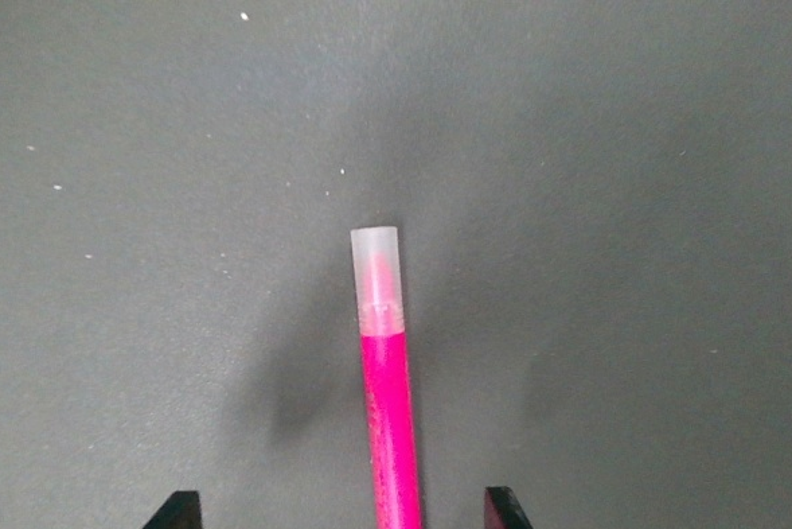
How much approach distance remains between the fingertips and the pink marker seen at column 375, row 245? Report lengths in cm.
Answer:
Looks like 2.0 centimetres.
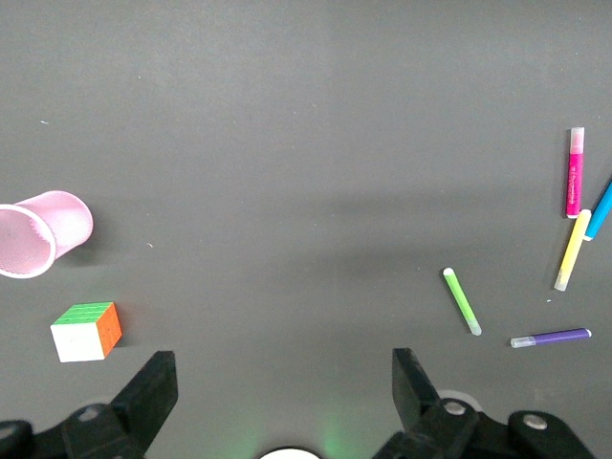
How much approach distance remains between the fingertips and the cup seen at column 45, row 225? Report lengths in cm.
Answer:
Looks like 25.9 centimetres.
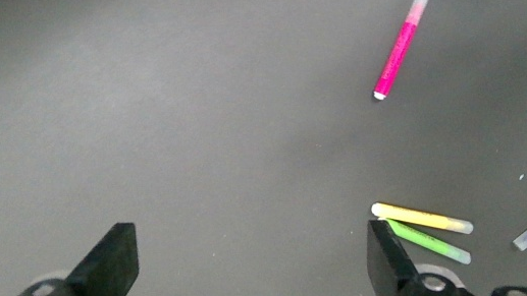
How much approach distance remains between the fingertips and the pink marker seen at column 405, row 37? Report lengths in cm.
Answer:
Looks like 32.7 centimetres.
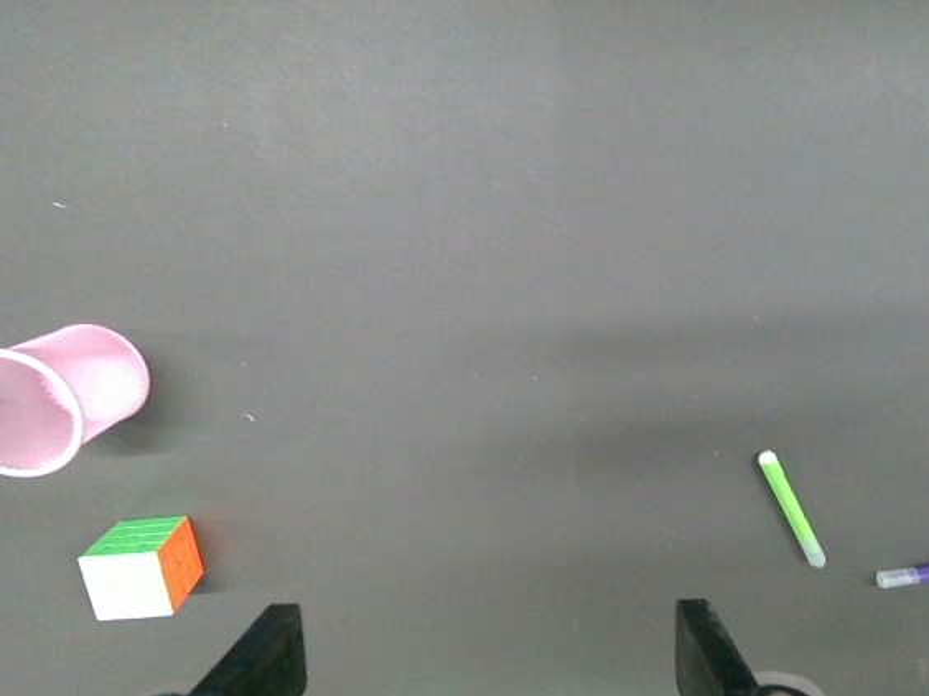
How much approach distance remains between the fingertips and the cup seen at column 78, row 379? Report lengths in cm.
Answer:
Looks like 27.3 centimetres.
